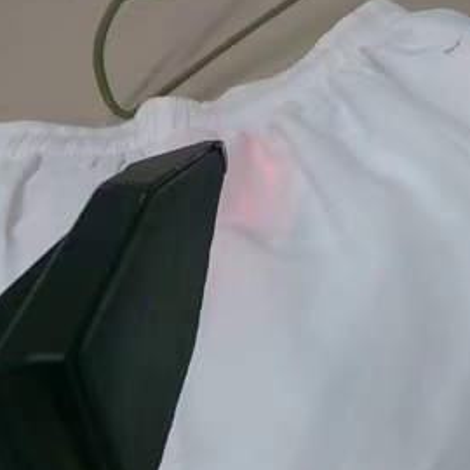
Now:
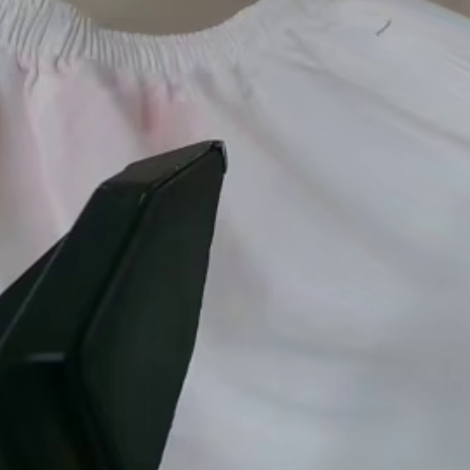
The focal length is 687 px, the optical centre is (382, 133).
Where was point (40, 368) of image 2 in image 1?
on the gripper
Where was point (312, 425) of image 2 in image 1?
out of view
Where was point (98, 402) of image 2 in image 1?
on the gripper
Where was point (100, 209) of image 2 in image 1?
on the gripper
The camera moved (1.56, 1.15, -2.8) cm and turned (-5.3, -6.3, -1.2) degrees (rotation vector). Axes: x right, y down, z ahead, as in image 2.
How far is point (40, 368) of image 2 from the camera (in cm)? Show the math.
Same point in image 1: it moves with the camera, so can't triangulate
Depth by eye: about 5.9 cm
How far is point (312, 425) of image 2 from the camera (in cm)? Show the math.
Same point in image 1: out of view, so can't triangulate
Depth by eye: about 21.9 cm
